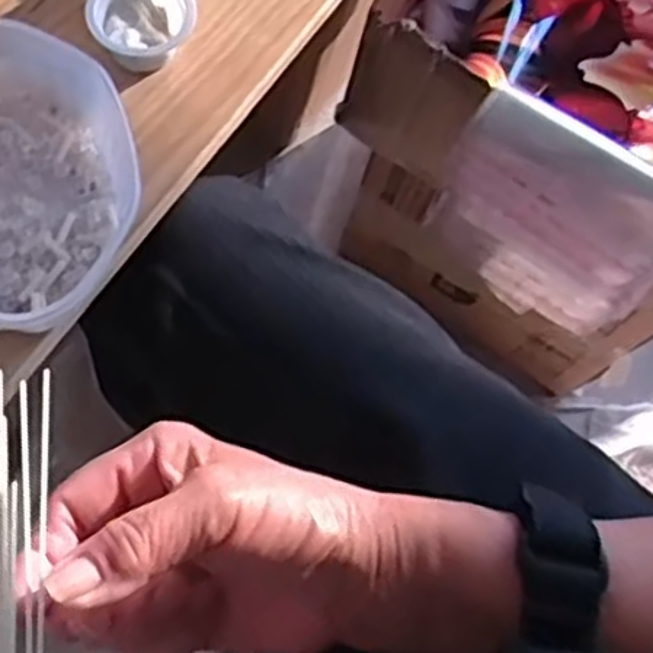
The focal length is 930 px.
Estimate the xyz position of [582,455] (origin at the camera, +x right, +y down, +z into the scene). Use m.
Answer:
(0.113, 0.056, 0.442)

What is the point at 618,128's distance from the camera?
751 millimetres

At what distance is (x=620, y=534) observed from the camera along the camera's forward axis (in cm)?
33.2

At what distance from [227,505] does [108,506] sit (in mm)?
53

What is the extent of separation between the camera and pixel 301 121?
3.428ft

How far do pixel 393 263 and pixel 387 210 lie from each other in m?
0.083

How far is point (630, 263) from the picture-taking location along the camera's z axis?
0.599 metres

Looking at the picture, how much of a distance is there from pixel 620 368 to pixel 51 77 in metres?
0.643

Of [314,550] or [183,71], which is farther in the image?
[183,71]

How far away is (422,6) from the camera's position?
750 millimetres

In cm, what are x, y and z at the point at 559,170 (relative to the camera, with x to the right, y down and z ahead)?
(14.9, -10.2, 61.0)

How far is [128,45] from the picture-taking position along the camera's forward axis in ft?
1.477

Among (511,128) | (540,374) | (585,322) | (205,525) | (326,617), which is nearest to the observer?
(205,525)

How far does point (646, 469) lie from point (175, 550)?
0.783 metres

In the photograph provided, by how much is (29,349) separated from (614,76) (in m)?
0.549

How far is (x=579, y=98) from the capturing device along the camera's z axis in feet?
2.518

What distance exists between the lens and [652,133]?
73.9cm

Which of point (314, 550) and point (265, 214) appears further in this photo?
point (265, 214)

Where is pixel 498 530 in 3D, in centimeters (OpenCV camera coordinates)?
(5.6, 6.6, 32.8)

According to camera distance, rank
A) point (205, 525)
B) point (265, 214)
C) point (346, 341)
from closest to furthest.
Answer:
1. point (205, 525)
2. point (346, 341)
3. point (265, 214)

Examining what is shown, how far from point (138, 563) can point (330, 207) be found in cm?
77.1

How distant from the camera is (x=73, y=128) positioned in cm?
44.6
